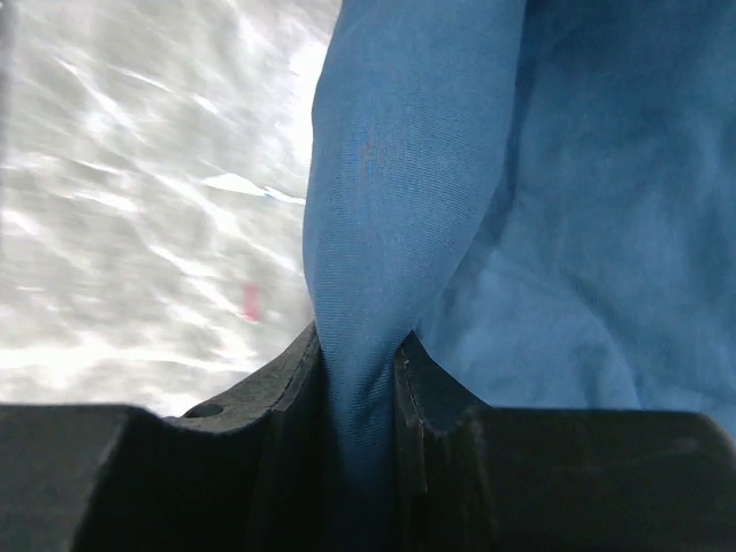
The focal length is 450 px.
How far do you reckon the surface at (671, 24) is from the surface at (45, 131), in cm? roughly 25.6 centimetres
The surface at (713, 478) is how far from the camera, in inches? roughly 1.2 inches
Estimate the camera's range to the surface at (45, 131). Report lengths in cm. roughly 19.9 centimetres
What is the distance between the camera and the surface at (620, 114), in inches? roughly 6.5 inches
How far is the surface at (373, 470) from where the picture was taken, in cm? roughly 10.7 centimetres
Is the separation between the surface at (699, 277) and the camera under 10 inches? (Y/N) Y
